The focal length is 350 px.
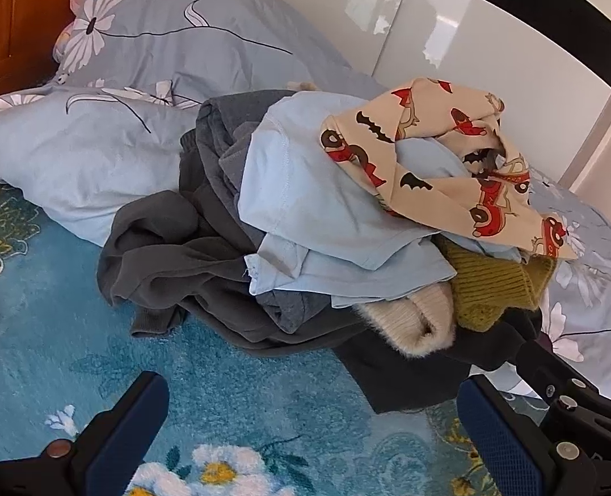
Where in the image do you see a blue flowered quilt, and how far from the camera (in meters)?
(168, 43), 0.590 meters

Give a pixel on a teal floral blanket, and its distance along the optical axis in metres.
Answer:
(248, 440), 0.280 metres

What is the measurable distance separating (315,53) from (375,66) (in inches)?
27.81

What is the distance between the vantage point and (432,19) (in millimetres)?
1113

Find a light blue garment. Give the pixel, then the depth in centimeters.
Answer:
(321,208), 29.3 centimeters

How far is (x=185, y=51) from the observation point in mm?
591

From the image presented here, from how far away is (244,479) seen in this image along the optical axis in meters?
0.252

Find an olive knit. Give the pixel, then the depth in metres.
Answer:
(497, 287), 0.284 metres

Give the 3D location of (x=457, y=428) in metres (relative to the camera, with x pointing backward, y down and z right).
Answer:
(-0.332, 0.203, 0.174)

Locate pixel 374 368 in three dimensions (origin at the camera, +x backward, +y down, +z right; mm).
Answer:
(-340, 124, 71)

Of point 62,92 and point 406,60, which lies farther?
point 406,60

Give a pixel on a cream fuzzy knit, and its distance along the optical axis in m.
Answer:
(412, 321), 0.277 m

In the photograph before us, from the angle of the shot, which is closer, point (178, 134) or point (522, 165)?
point (522, 165)

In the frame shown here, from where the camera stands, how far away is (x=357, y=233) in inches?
11.59

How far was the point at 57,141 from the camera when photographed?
0.340 meters

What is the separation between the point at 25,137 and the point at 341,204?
0.417 metres

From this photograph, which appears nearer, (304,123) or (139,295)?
(139,295)

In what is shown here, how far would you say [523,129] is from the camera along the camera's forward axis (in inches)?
50.12

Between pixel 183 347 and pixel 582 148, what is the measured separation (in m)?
1.795

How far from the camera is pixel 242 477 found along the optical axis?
0.830ft

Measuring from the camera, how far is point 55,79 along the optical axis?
2.076 feet

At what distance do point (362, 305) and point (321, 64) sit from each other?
0.630 meters
